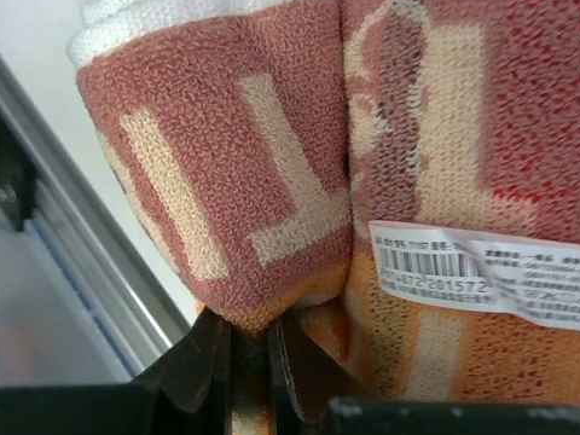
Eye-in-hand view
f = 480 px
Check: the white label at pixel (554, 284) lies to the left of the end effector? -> No.
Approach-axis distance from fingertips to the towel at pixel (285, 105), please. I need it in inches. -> About 0.4 in along the axis.
